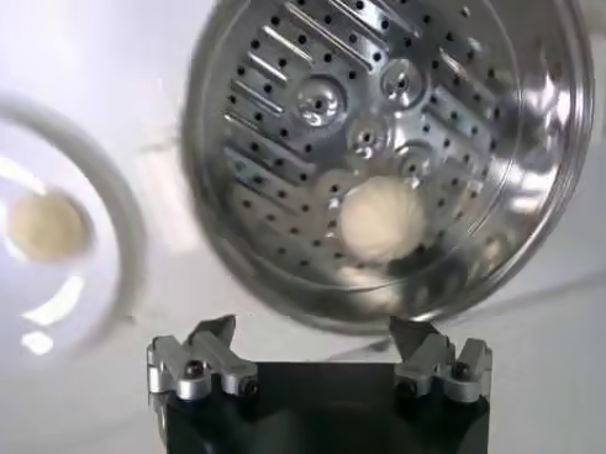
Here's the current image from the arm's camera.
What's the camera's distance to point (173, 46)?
43.6 centimeters.
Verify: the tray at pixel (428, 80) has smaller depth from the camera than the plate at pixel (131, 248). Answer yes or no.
Yes.
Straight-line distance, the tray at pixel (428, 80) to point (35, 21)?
39.9 centimeters.
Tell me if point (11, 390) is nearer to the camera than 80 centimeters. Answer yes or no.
Yes.
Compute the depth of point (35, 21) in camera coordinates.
40.9 centimeters.
